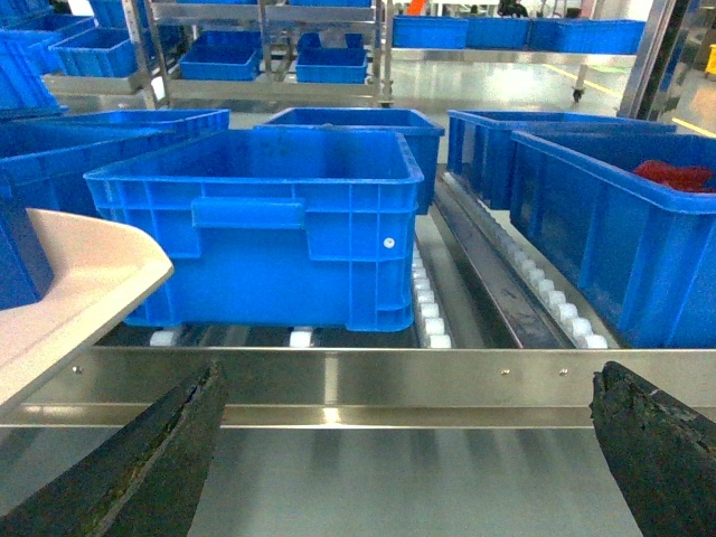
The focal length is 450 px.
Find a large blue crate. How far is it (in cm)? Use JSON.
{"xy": [284, 226], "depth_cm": 40.4}
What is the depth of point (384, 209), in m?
0.41
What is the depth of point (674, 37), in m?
0.98
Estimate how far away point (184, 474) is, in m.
0.08
